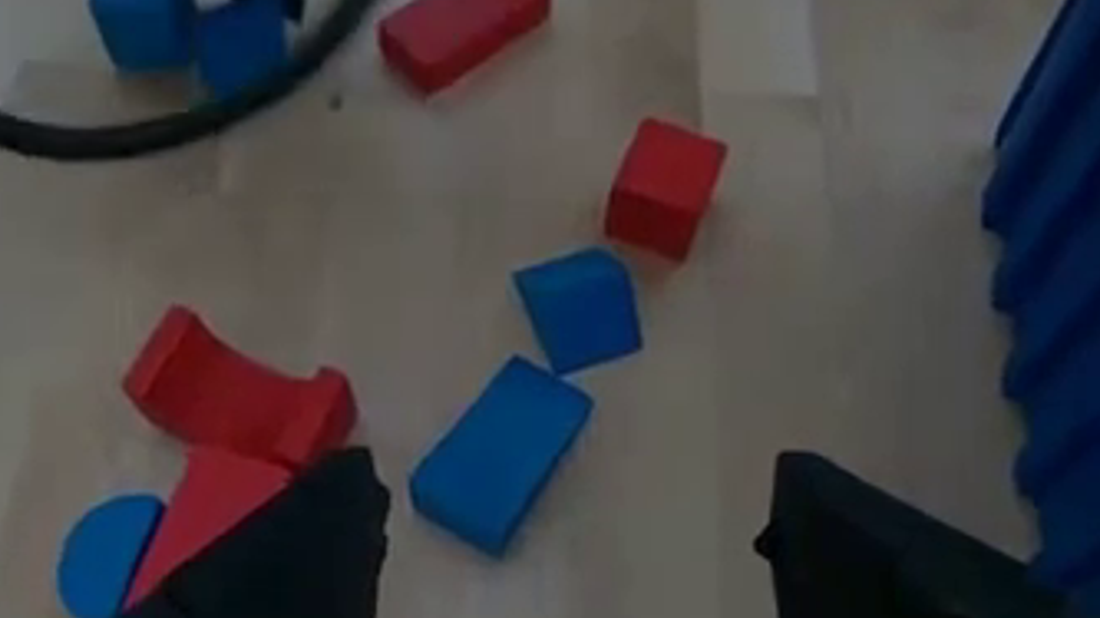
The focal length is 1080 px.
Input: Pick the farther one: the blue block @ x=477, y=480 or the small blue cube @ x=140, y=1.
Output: The small blue cube
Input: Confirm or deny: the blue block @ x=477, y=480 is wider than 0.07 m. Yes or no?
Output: No
